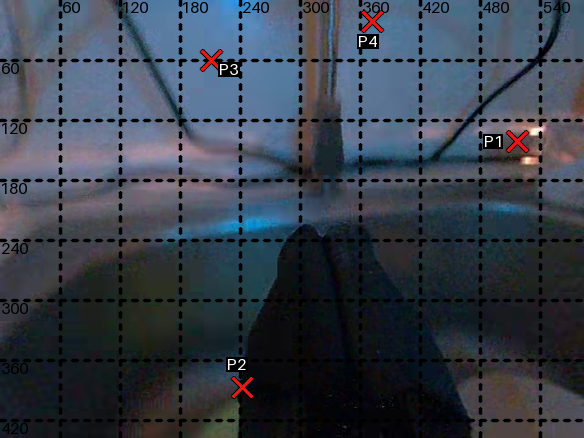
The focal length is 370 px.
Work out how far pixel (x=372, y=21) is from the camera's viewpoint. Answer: 35.1 centimeters.
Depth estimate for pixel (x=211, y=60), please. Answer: 33.5 centimeters.
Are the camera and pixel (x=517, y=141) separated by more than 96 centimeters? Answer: No.
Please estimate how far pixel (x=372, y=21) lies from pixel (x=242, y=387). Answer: 37.2 centimeters.
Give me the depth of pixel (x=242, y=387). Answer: 6.2 centimeters.
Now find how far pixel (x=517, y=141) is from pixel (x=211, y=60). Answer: 36.8 centimeters.
